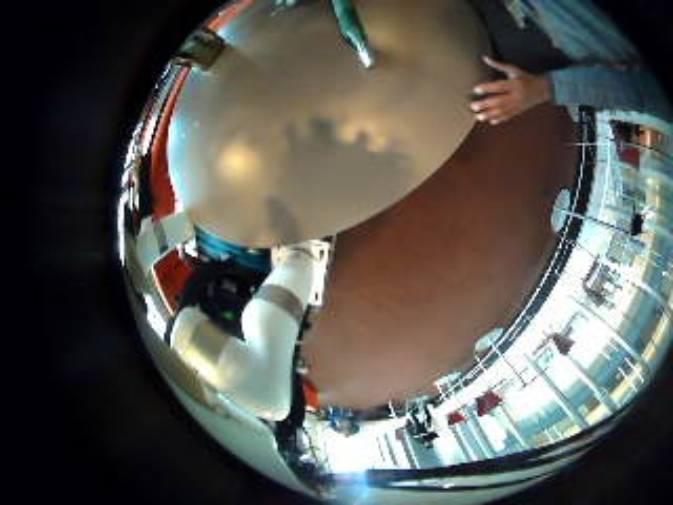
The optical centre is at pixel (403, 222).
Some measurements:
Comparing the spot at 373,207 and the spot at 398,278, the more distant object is the spot at 398,278.
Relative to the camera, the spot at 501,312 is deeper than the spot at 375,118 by 5.6 feet.
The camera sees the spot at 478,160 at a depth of 3.7 feet.
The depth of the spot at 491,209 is 4.3 feet.
